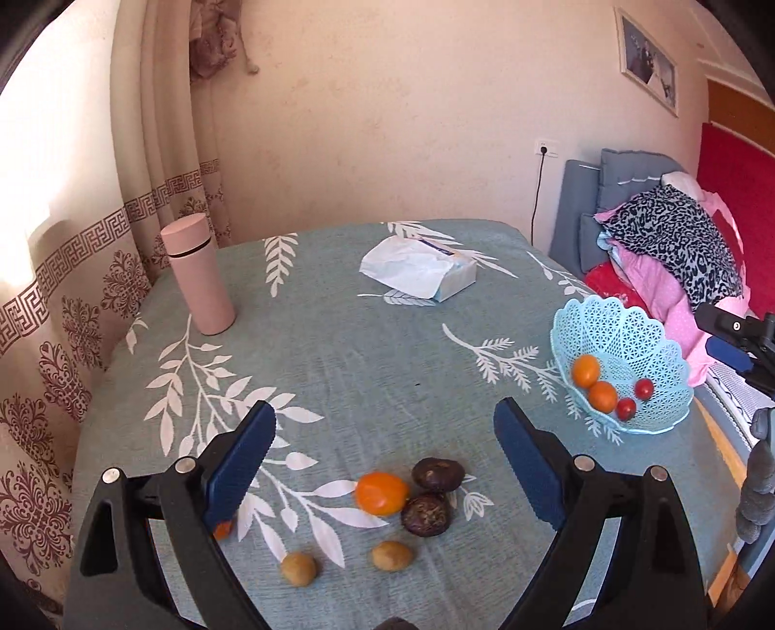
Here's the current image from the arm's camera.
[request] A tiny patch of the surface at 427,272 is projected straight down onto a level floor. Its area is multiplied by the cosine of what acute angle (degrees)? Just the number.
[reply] 37
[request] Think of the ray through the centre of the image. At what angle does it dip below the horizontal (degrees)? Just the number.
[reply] 39
